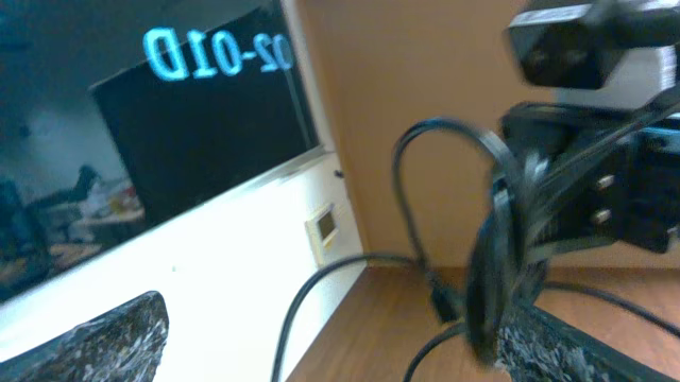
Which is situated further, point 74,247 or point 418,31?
point 418,31

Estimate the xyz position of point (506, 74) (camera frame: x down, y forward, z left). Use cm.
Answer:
(-25.1, 73.4, -35.5)

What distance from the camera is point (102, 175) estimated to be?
1.593 ft

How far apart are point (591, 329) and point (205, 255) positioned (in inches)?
27.54

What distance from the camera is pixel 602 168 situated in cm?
17.2

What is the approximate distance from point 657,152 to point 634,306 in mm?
667

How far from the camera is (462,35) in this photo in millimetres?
745

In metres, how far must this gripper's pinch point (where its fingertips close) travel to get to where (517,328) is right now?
0.047

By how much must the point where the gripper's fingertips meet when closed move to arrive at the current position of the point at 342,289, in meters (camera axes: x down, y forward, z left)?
(0.230, 0.838, -0.007)

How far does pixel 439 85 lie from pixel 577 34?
2.236ft

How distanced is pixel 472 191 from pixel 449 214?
0.088 m

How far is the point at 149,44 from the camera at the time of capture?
1.867 ft

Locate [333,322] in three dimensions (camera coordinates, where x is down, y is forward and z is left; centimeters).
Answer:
(32.0, 84.5, 1.8)

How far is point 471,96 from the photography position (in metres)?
0.780

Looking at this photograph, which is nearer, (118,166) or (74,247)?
(74,247)

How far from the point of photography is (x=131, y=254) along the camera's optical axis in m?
0.478

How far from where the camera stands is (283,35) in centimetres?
90.4

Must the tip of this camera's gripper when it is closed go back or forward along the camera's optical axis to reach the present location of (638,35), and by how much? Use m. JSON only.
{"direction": "forward", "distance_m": 0.055}

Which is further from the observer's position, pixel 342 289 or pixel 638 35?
pixel 342 289

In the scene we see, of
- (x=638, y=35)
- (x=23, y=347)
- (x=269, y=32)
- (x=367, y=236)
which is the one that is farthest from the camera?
(x=367, y=236)

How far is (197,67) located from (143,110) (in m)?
0.151

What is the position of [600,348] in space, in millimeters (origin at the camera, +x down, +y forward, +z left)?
(30, 66, -51)

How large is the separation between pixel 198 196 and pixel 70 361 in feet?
1.971

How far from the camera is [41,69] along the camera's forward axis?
0.436 m

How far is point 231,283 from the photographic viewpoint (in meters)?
0.604

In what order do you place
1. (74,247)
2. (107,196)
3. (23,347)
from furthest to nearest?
(107,196), (74,247), (23,347)

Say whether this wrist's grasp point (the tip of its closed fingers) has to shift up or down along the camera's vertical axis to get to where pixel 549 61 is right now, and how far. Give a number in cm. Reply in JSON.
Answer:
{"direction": "up", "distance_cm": 10.2}
